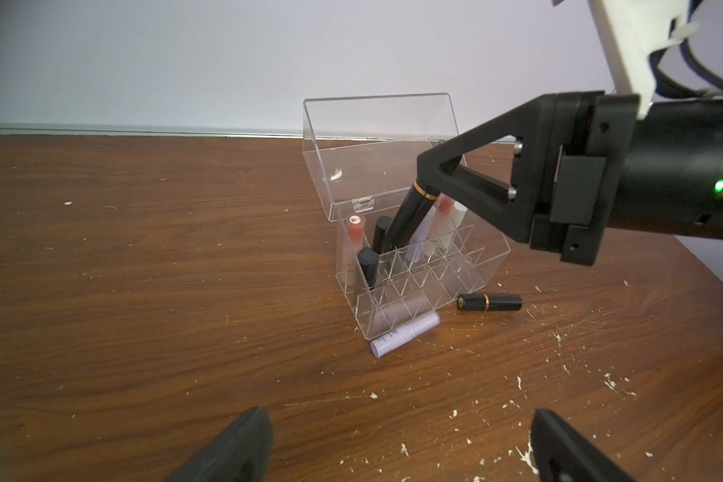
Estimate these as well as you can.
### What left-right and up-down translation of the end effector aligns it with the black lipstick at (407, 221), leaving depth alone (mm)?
Right 9 mm, up 13 mm

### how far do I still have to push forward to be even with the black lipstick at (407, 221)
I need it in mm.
143 mm

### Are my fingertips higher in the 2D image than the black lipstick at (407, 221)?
No

